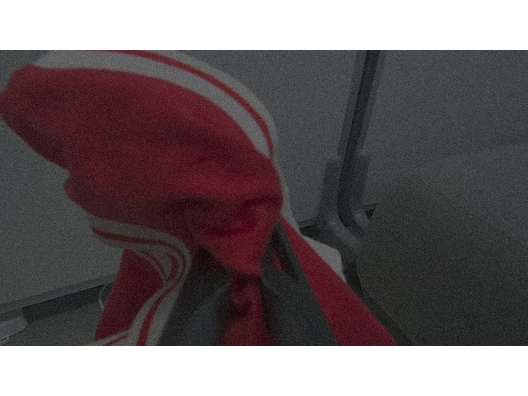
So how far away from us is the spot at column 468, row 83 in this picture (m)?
0.886
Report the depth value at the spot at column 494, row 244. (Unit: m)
0.439
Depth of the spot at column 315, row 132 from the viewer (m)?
0.758
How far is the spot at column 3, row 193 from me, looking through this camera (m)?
0.530
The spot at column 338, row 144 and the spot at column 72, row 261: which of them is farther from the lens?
spot at column 338, row 144
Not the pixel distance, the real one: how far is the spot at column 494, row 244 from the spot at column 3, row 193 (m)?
0.681
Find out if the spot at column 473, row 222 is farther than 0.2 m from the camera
Yes
